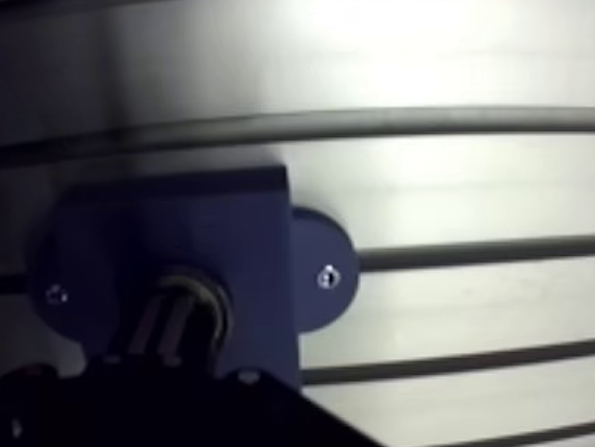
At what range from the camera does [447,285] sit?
219 mm

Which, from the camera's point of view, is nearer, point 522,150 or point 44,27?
point 44,27

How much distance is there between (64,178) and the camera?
19.5 centimetres

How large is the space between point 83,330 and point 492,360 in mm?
162

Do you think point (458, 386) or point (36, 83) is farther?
point (458, 386)

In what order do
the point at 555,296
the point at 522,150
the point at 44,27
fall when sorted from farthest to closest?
the point at 555,296, the point at 522,150, the point at 44,27

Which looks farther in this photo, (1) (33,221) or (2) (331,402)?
(2) (331,402)

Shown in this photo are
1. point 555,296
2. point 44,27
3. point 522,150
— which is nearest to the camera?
point 44,27

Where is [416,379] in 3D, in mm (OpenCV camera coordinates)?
(49, 63, 236)

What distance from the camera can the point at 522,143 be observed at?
0.650 ft

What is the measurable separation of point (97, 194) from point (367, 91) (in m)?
0.092

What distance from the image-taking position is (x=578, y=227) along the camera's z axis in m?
0.212

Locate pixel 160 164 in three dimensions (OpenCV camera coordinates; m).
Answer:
(-0.045, -0.020, 0.195)

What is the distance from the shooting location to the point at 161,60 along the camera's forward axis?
0.182m

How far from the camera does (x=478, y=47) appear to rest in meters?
0.185

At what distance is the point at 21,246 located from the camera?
0.204 meters

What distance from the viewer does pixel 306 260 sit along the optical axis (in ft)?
0.662

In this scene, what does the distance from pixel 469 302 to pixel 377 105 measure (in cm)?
8.5

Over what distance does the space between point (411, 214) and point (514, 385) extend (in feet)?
0.315

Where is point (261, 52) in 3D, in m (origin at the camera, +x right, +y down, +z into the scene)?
(-0.011, -0.054, 0.183)

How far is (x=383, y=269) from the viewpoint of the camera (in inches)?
8.50

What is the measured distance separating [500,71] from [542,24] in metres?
0.023

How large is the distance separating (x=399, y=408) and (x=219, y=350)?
96mm
